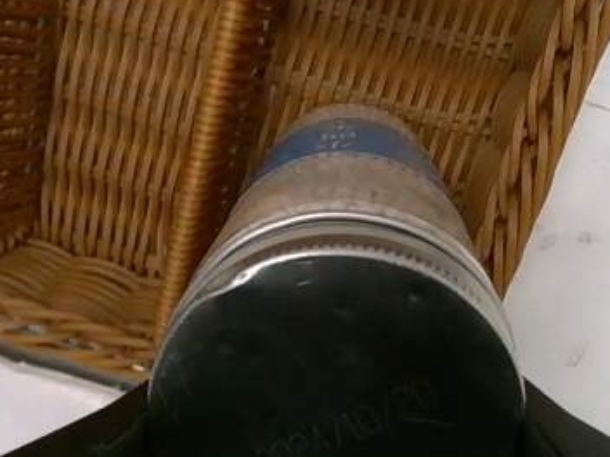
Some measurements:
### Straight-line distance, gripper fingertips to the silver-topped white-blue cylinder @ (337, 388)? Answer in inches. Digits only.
1.9

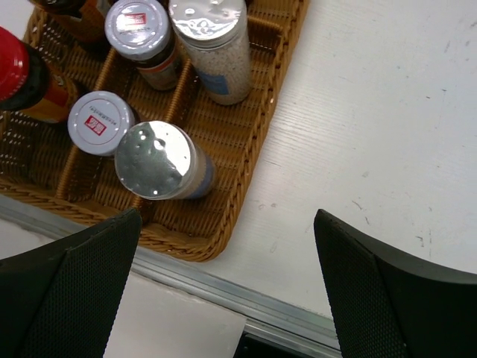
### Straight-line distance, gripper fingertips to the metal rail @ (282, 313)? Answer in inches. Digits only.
10.1

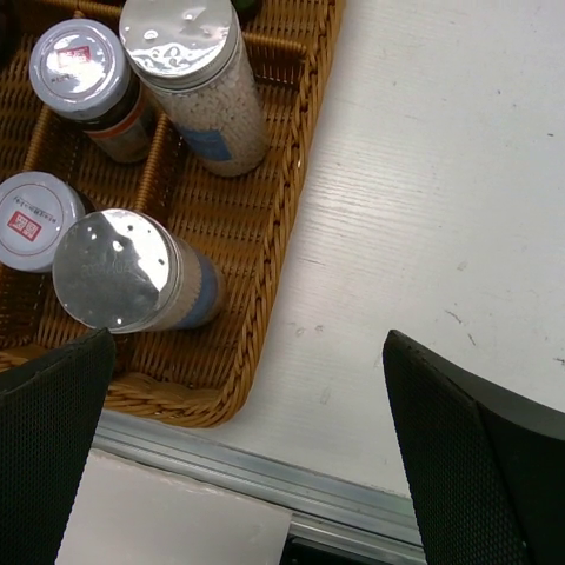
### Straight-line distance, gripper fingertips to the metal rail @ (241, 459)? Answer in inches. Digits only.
9.3

